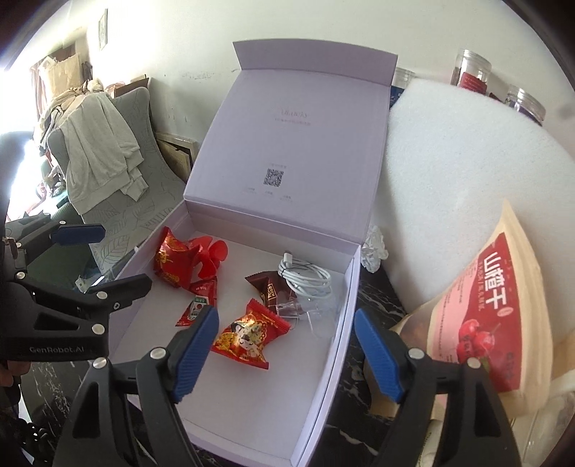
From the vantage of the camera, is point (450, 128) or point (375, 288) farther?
point (375, 288)

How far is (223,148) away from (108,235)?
2.274 ft

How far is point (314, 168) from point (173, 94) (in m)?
0.811

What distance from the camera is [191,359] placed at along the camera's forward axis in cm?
7.5

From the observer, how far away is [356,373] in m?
0.189

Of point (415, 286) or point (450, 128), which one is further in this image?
point (415, 286)

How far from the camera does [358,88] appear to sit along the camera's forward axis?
0.724 ft

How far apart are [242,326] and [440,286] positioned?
7.57 inches

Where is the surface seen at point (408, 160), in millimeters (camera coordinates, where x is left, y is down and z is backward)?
(-128, -93, -193)

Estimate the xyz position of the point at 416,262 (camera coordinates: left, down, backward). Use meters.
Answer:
(-0.138, 0.014, -0.205)

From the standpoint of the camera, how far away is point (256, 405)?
0.165 metres

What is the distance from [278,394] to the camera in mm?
173

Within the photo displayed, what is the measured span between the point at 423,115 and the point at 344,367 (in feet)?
0.917

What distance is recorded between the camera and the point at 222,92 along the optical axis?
0.515 metres

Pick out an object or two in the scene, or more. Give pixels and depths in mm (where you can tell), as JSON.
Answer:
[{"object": "kraft pouch", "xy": [489, 313]}, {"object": "lid", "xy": [288, 144], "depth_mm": 236}]

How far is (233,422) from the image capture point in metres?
0.151

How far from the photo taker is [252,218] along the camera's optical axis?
0.819 feet
